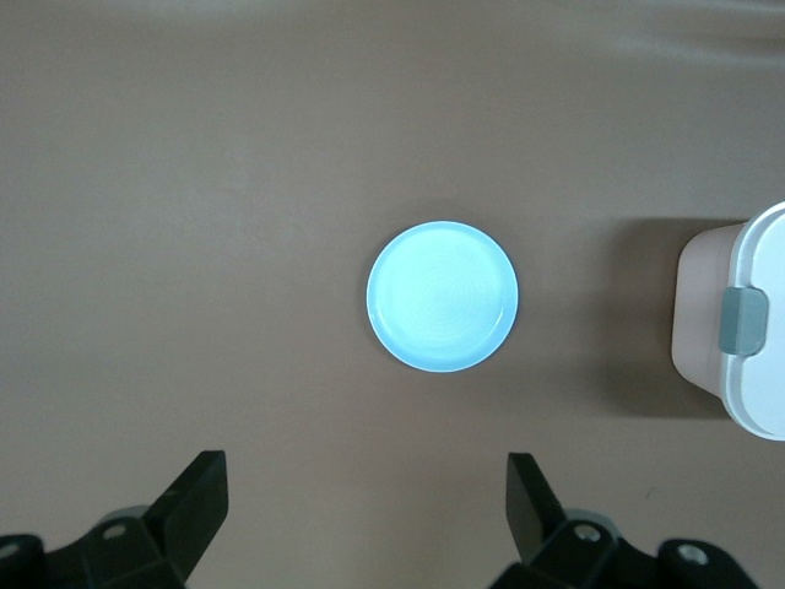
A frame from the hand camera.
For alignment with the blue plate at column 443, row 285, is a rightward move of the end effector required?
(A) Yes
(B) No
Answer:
(A)
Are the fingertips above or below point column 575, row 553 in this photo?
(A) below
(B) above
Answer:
(B)
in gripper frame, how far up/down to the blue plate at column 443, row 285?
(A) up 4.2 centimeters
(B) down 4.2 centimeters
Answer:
(A)
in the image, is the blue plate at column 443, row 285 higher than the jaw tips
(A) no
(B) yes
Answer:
(B)
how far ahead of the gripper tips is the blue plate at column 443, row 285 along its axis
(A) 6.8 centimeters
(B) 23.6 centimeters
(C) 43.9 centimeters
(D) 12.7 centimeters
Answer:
(C)
